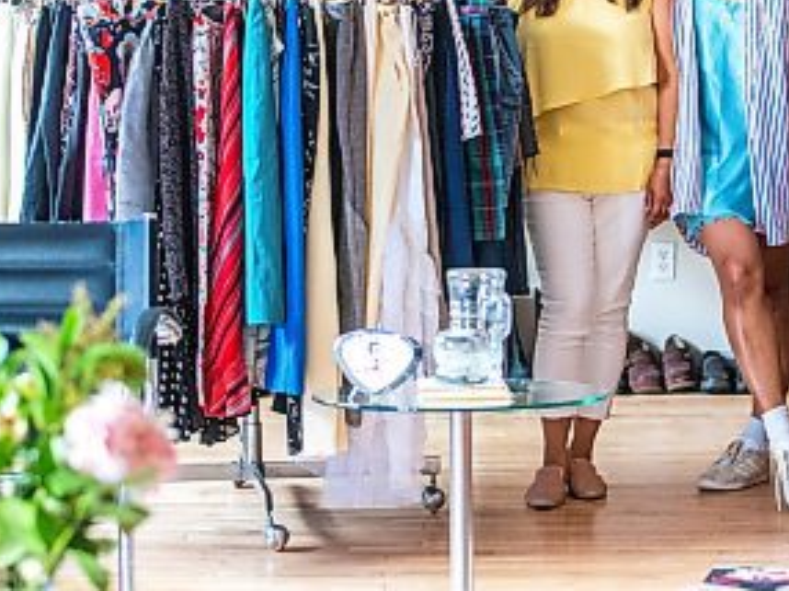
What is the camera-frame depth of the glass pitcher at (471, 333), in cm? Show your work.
Opposite edges: (481, 267), (465, 385)
Real span across the view: about 19.4 cm
Apparent span = sqrt((481 - 465)^2 + (385 - 267)^2) = 119 px
Focal length: about 2160 px
Distance from the camera = focal length * real span / apparent span = 2160 * 19.4 / 119 = 352.1 cm
